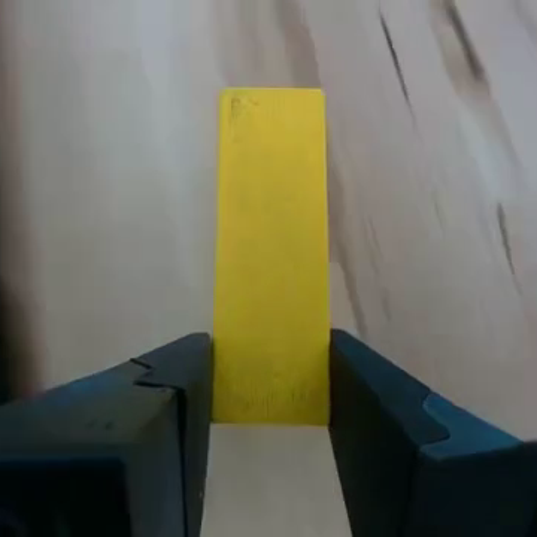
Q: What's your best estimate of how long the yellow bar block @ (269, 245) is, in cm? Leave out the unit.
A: 6.7
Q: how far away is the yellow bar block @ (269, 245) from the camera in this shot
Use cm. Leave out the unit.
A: 9.1
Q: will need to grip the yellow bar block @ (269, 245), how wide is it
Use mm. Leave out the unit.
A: 21
